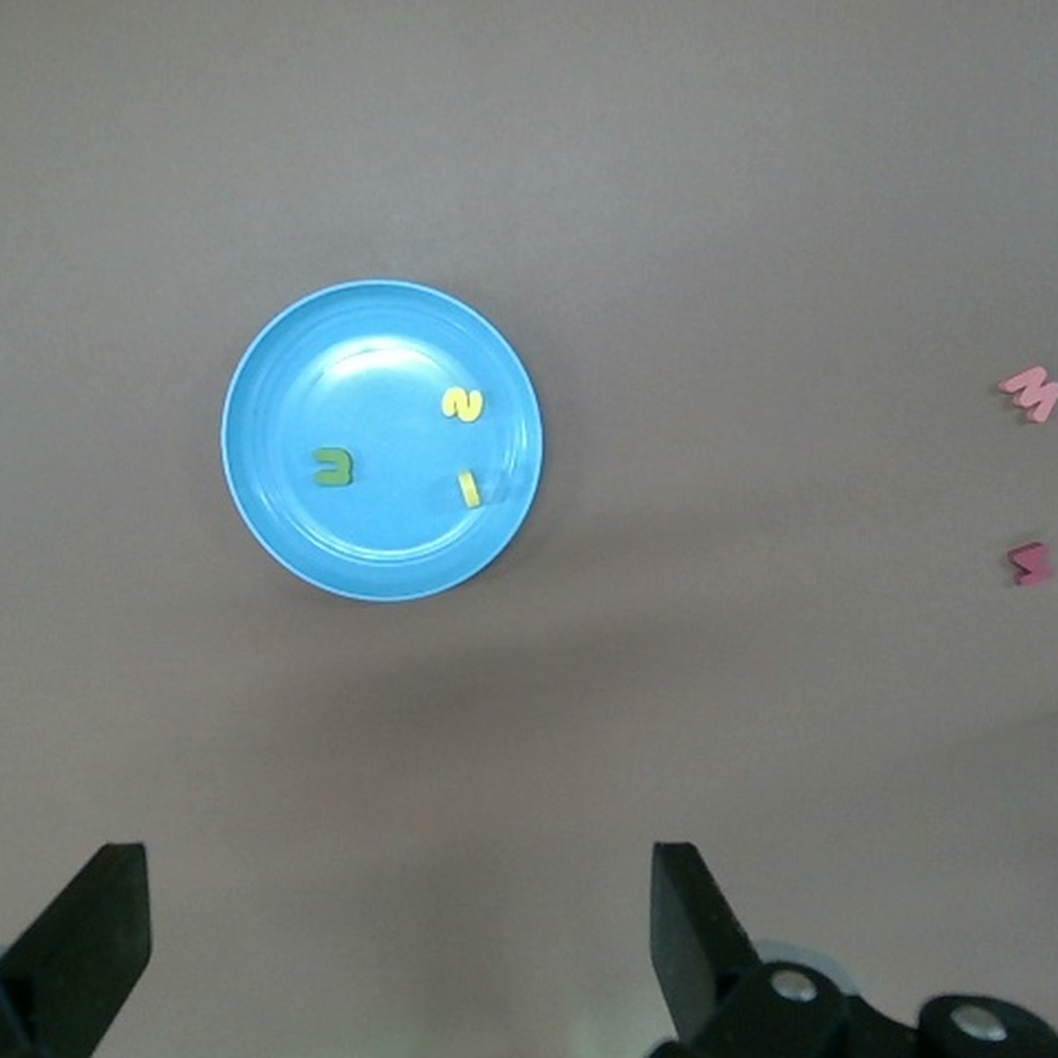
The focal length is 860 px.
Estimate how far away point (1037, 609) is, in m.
0.560
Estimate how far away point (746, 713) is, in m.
0.578
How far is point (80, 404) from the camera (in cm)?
54.7
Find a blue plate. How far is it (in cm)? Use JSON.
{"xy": [373, 373], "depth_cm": 53.5}
